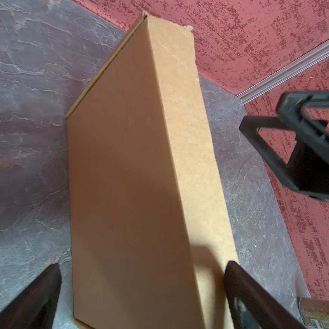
Prompt: The box at (x=137, y=173) — how far ahead of the fingertips along the approach axis?
Response: Roughly 4.6 cm ahead of the tips.

Prompt: Which horizontal and vertical shift centers the end effector on the box at (x=137, y=173)?
Response: Adjust 0.1 cm to the left and 2.9 cm up.

